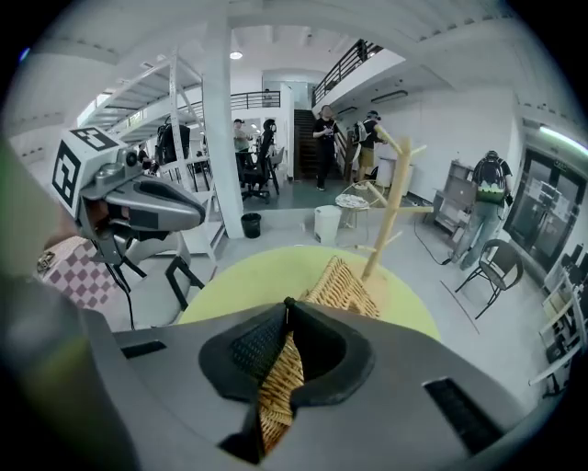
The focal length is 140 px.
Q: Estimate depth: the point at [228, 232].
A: 172 centimeters
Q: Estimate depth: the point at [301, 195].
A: 231 centimeters
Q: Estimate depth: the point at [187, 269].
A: 61 centimeters
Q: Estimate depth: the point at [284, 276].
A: 38 centimeters
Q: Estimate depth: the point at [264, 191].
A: 217 centimeters
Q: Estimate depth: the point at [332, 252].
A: 45 centimeters
